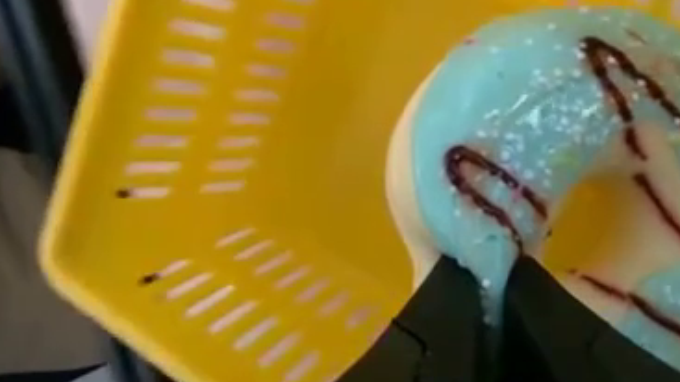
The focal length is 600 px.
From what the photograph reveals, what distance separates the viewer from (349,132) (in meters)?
0.173

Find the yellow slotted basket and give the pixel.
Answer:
(228,84)

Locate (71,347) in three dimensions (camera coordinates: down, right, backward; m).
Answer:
(0.136, -0.231, -0.569)

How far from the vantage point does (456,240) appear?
0.095m

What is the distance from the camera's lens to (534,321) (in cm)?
7.4

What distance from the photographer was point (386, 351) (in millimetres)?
67

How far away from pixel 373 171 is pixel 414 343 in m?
0.105

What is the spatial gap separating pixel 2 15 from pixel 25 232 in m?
0.411

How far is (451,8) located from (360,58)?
0.094 ft

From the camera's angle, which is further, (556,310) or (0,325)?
(0,325)

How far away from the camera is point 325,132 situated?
0.578ft

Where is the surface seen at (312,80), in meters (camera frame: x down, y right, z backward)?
(-0.032, -0.007, -0.175)

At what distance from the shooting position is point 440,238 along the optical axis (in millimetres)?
97

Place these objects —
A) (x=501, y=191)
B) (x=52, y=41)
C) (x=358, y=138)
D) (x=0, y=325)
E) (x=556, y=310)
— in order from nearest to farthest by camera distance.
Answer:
1. (x=556, y=310)
2. (x=501, y=191)
3. (x=358, y=138)
4. (x=52, y=41)
5. (x=0, y=325)

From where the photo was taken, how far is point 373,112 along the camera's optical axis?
16.8 cm

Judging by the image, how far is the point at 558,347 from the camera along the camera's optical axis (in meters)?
0.067

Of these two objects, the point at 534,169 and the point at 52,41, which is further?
the point at 52,41
